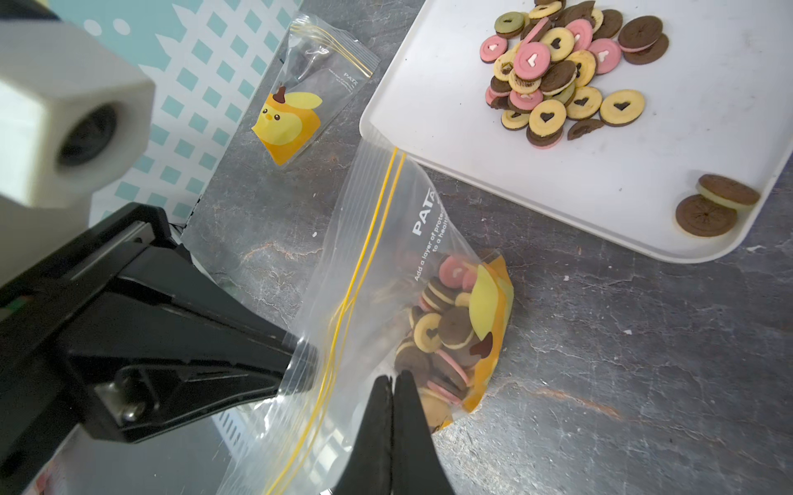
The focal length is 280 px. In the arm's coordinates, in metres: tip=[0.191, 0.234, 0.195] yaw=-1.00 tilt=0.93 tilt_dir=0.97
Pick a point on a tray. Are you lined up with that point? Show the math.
Tray: at (609, 182)
Going straight down, the gripper lands at: (485, 371)
Error right in the picture ≈ 0.122 m
Error up in the picture ≈ 0.144 m
Picture right, in the arm's axes = (cos(yaw), sin(yaw)) = (cos(-1.00), sin(-1.00)) = (0.540, -0.841)
Picture up, in the arm's axes = (-sin(yaw), cos(yaw)) = (0.841, 0.540)
Move = error right * picture right + error up * picture up = 0.122 * (0.540, -0.841) + 0.144 * (0.841, 0.540) = (0.187, -0.025) m
Target = tip + move = (0.191, 0.234) + (0.187, -0.025) = (0.378, 0.209) m
Distance to move = sqrt(0.187^2 + (-0.025)^2) = 0.189 m
Lined up (within 0.02 m)? 0.189 >= 0.02, so no
